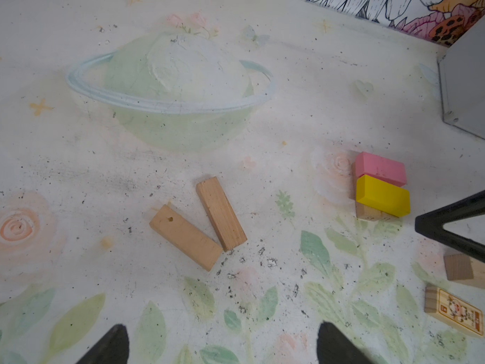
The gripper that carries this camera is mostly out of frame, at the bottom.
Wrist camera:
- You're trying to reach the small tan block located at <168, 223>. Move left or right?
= left
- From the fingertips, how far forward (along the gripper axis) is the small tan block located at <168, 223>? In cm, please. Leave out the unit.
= 14.5
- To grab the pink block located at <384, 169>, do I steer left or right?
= right
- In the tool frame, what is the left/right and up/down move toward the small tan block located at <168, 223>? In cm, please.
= 5.4 to the left; 3.7 down
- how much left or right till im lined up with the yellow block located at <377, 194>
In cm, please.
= 18.6 to the right
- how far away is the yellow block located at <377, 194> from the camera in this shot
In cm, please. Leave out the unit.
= 28.3
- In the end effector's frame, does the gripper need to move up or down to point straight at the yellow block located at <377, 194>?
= down
